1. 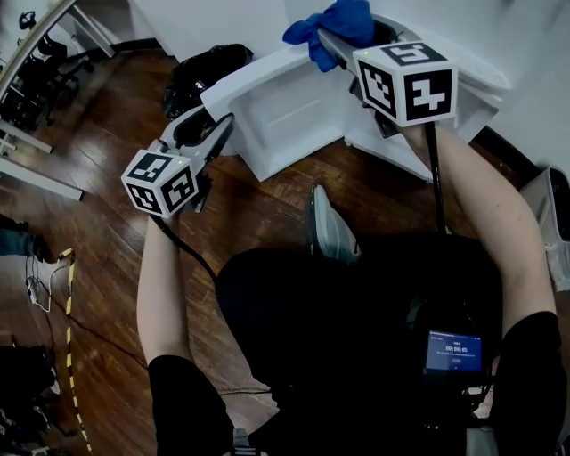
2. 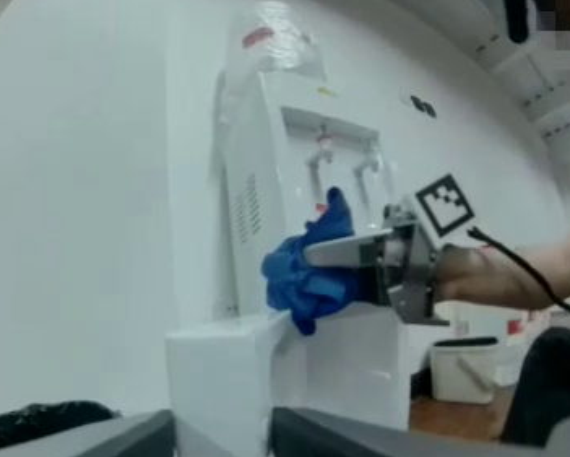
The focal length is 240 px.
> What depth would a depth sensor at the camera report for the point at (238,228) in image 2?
56.5 cm
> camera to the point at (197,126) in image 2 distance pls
68.8 cm
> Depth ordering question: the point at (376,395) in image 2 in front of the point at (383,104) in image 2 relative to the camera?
yep
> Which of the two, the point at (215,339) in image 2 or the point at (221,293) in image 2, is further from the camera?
the point at (221,293) in image 2
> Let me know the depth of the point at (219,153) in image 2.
68.6 cm
